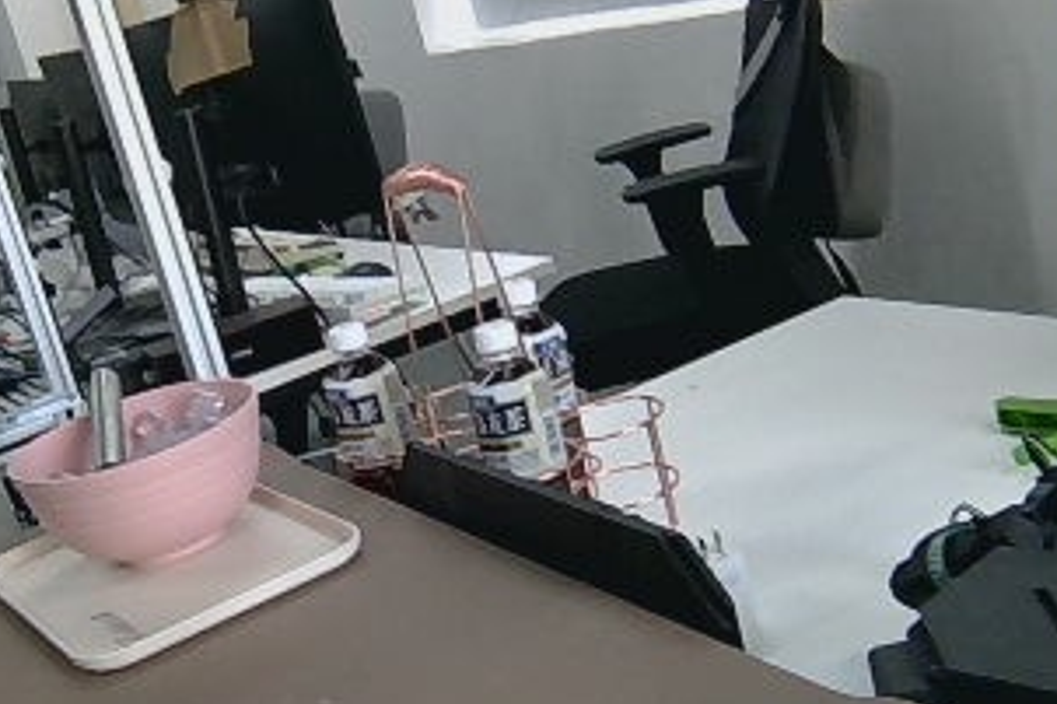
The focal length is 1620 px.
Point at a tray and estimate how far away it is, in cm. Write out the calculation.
Position in the image: (110, 614)
Edges: (22, 616), (360, 539)
Size in pixels = √((360 − 22)² + (616 − 539)²) = 347 px
Actual size ≈ 26.1 cm
Depth = focal length × actual size ÷ size in pixels = 1620 × 26.1 ÷ 347 = 121.9 cm
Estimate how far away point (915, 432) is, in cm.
132.0
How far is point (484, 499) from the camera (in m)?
1.08
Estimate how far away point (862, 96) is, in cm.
281.4
